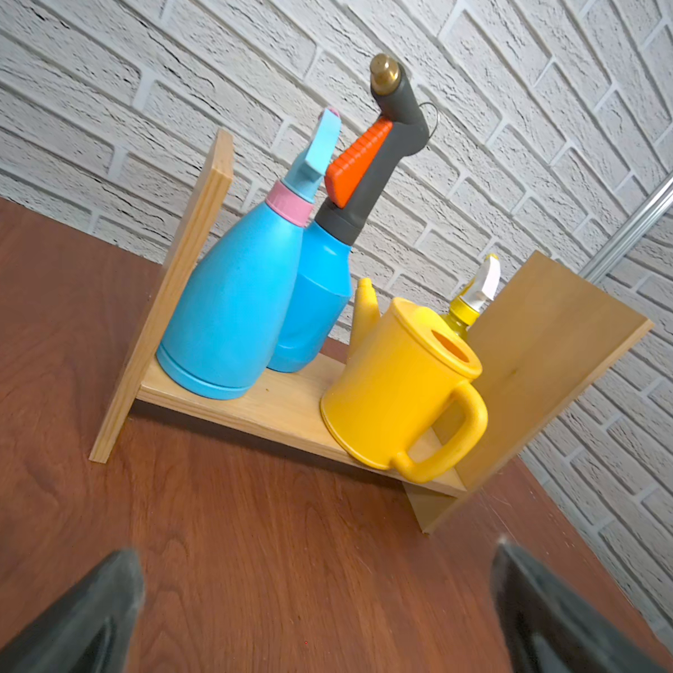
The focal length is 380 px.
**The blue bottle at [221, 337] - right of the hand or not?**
nope

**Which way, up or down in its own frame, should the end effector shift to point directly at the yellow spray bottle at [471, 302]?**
down

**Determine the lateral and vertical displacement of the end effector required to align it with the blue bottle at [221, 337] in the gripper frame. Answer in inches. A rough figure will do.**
left by 3 in; down by 1 in

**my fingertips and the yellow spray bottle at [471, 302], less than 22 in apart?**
yep

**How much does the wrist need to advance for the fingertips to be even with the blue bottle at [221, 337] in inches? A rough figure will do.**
7 in

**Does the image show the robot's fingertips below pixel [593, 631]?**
nope

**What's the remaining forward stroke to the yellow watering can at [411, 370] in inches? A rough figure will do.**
8 in

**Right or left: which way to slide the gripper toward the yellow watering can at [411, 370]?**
right

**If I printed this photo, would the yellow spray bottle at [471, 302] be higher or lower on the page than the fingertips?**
higher

